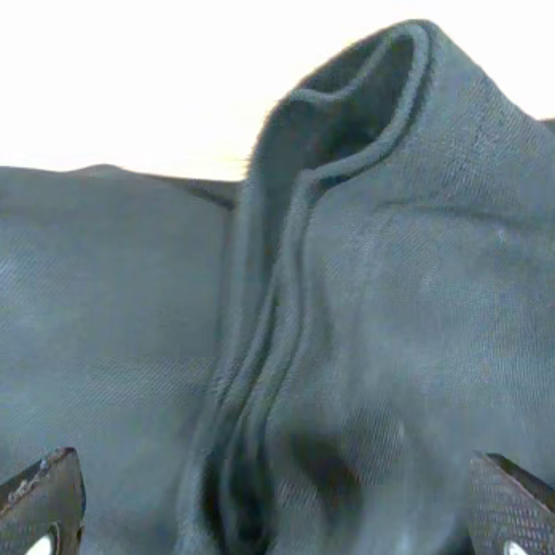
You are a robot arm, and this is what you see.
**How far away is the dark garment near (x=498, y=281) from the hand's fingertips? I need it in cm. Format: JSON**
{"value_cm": 8.8}

